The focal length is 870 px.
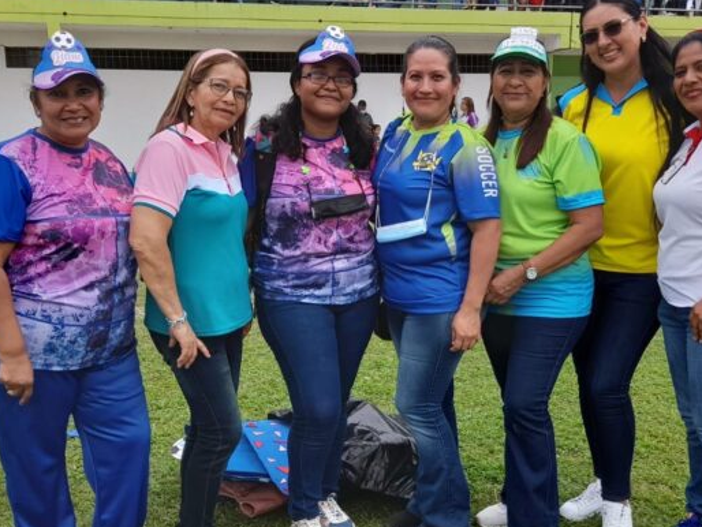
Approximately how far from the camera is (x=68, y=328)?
110 inches

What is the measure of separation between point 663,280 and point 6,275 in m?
2.15

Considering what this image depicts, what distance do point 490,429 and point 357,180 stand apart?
204cm

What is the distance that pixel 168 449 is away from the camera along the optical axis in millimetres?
4439

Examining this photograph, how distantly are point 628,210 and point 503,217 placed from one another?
464 mm

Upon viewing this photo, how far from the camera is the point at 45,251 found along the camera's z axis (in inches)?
108

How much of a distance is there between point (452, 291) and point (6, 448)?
1.59 metres

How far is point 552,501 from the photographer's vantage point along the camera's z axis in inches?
126

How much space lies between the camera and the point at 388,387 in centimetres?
542

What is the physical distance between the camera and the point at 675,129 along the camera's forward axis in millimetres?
3073

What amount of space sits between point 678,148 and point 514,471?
1.31 m

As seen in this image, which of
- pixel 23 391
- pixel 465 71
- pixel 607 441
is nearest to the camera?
pixel 23 391

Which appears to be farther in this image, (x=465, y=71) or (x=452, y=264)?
(x=465, y=71)

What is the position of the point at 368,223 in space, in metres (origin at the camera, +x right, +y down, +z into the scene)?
(0.06, -0.15, 3.19)

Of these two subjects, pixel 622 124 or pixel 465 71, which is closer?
pixel 622 124

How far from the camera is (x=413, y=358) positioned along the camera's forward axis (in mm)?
3130

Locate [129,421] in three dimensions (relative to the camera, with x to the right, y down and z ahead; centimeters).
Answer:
(-75, 54, 297)

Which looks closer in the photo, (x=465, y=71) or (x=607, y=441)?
(x=607, y=441)

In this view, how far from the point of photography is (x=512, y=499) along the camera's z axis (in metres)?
3.21

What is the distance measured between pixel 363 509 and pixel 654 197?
70.4 inches

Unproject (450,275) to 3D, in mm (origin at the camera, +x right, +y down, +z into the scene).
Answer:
(351, 41, 3071)

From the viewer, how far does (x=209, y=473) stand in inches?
121

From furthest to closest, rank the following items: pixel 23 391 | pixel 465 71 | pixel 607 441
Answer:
pixel 465 71, pixel 607 441, pixel 23 391
